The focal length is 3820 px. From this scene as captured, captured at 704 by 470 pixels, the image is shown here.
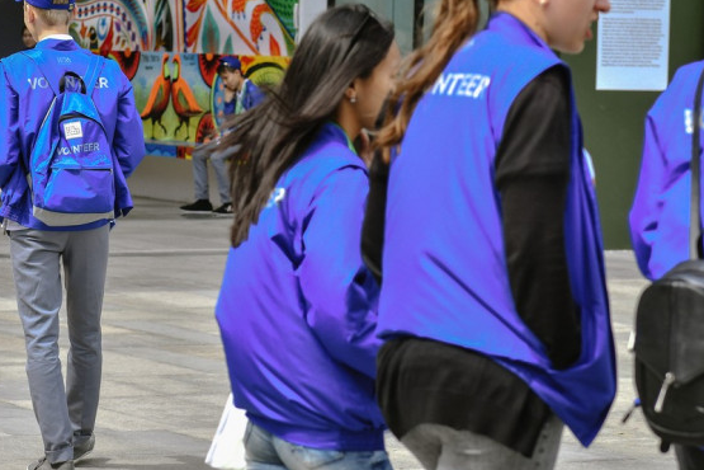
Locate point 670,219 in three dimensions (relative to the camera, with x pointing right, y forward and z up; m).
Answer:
(0.54, 6.49, 0.03)

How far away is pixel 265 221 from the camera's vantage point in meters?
7.14

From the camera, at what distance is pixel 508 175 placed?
6053mm

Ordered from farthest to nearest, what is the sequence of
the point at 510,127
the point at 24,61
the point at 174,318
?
the point at 174,318 > the point at 24,61 > the point at 510,127

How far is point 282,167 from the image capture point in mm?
7174

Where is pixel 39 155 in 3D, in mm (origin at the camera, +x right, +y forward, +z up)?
(-1060, 12975, 269)

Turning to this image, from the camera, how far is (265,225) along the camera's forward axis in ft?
23.4

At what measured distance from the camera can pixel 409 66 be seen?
6.69 meters

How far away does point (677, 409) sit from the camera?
20.0 feet

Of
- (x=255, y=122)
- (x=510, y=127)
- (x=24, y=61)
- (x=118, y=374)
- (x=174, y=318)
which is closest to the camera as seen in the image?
(x=510, y=127)

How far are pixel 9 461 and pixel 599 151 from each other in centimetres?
1765

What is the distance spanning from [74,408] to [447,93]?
7.57 m

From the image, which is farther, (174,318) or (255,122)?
(174,318)

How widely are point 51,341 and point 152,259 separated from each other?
16.0m

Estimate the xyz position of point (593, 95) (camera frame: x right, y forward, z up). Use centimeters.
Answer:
(195, 3085, 112)

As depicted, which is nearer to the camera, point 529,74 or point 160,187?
point 529,74

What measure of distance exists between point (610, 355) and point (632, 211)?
78 centimetres

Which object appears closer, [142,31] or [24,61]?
[24,61]

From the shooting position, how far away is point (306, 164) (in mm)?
7143

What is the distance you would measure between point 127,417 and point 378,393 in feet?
31.5

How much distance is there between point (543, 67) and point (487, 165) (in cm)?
18

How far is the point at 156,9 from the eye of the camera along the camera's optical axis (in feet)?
137

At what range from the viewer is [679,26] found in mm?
31294
